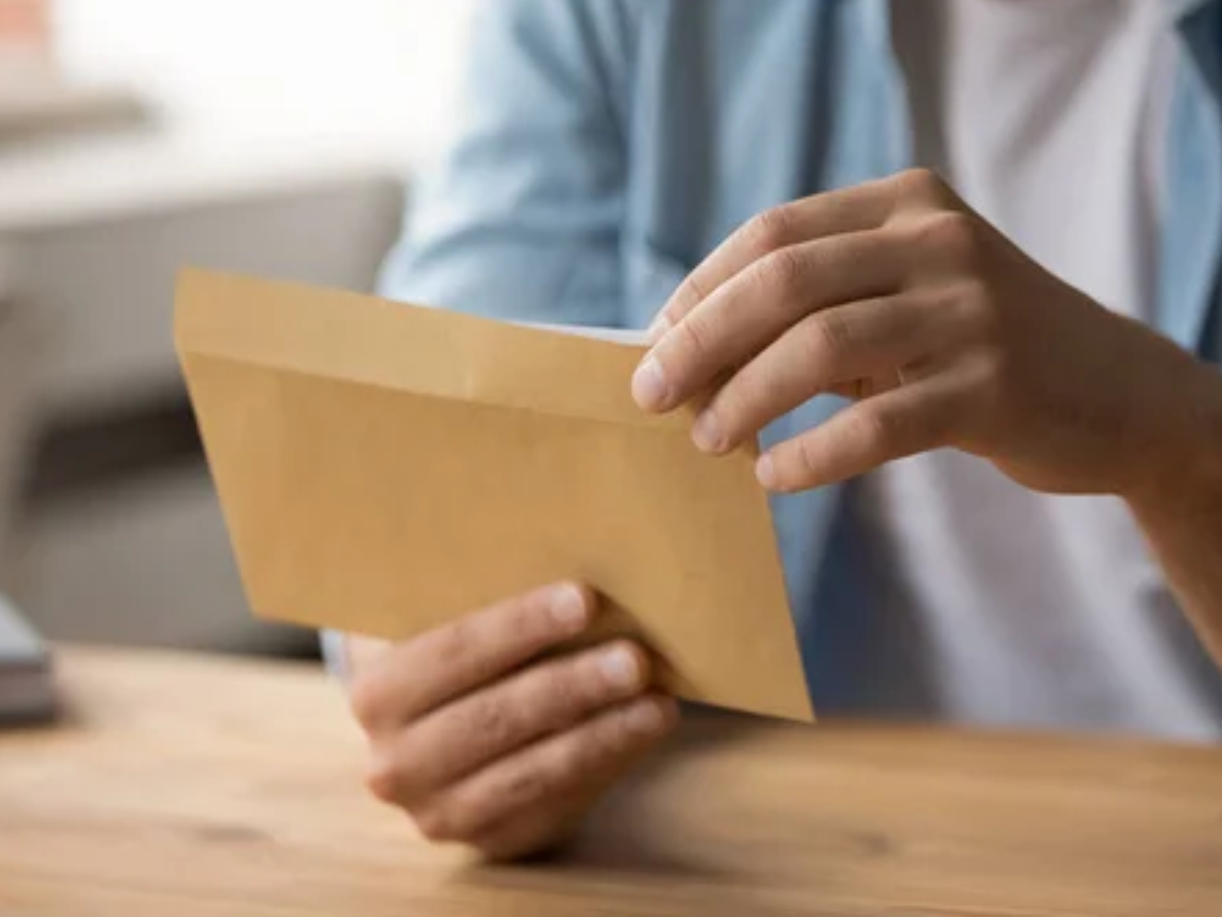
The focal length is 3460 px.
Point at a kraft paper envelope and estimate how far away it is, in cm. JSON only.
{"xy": [475, 483], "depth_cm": 98.4}
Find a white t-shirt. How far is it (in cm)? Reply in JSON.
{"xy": [1095, 231], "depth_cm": 129.5}
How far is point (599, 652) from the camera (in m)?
1.009
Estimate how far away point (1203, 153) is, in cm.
126.3
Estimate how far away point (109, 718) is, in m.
1.171
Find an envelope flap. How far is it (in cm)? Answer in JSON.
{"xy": [408, 347], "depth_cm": 97.0}
